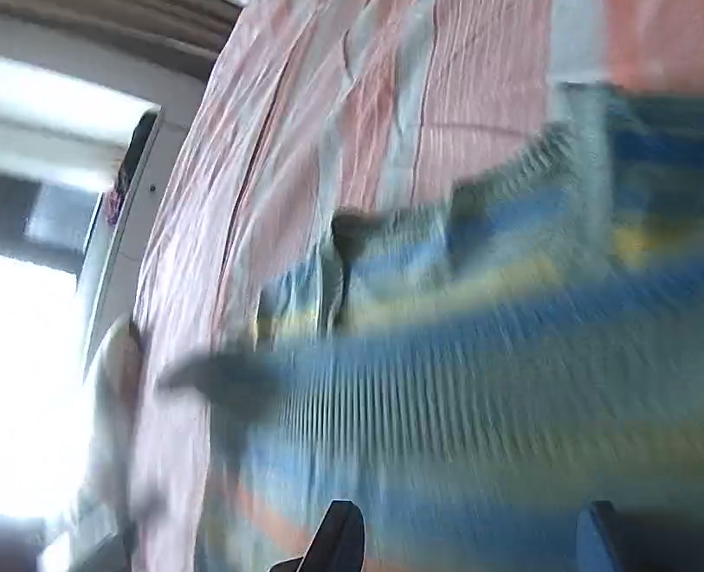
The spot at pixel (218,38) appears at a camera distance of 217 centimeters.
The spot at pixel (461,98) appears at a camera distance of 23 centimeters.
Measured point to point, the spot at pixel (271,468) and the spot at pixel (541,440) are 18 centimeters apart.
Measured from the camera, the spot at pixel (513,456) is 14 centimeters away.
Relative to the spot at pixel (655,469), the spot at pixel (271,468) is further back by 17 centimeters.
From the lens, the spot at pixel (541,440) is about 13 centimeters away.
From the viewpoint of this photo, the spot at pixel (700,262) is 11 centimeters away.
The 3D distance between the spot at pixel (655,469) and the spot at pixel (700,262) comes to 5 centimeters.
